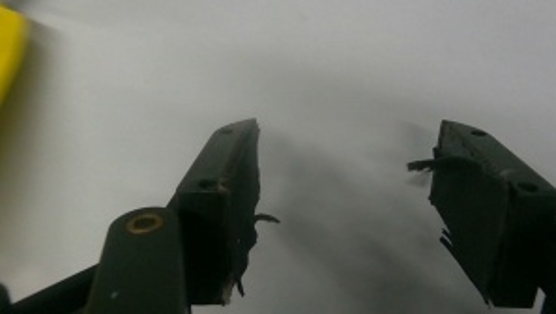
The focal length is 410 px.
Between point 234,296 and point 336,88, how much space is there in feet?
0.235

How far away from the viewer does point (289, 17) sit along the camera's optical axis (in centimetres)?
14.9

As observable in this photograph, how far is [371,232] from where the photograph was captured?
0.381 ft

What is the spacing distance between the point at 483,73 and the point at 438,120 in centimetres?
2.4

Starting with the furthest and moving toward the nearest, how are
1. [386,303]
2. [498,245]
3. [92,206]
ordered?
[92,206] > [386,303] > [498,245]

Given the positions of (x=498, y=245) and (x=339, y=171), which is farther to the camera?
(x=339, y=171)

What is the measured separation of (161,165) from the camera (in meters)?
0.133

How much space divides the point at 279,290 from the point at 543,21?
0.127 metres

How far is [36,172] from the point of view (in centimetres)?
13.8

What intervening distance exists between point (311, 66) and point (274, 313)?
80mm

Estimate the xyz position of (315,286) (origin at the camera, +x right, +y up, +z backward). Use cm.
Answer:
(1.0, -3.6, -11.3)

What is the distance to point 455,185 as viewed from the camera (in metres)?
0.085

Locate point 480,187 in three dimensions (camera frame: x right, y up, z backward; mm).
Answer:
(38, -6, -75)

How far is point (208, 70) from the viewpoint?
0.475 ft

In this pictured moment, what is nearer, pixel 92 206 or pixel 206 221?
pixel 206 221

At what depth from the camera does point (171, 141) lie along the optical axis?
0.136m

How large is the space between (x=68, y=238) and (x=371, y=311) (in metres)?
0.091

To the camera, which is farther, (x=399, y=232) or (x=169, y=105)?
(x=169, y=105)

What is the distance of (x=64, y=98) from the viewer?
148 millimetres

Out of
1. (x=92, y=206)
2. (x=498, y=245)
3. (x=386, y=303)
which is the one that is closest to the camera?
(x=498, y=245)

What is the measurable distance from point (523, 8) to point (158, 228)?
0.144m

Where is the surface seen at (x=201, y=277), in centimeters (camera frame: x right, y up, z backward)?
(-1.4, -2.2, -7.5)

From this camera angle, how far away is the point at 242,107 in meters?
0.137
